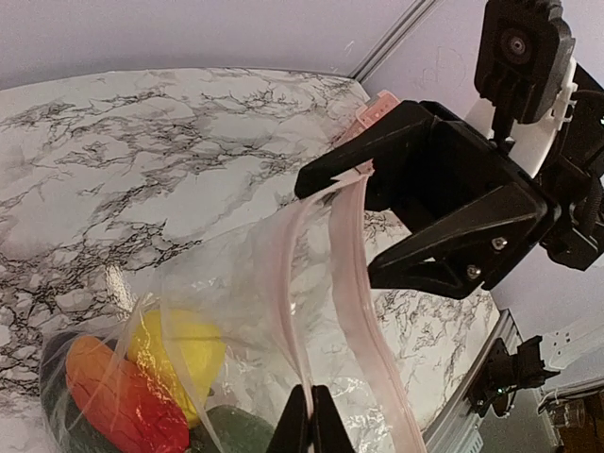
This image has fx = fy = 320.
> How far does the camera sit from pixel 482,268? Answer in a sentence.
I'd estimate 0.133 meters.
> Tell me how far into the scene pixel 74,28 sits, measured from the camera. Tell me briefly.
Around 0.295 meters.
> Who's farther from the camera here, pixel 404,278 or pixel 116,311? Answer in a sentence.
I'd go with pixel 116,311.
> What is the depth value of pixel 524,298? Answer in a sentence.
It's 0.642 meters away.
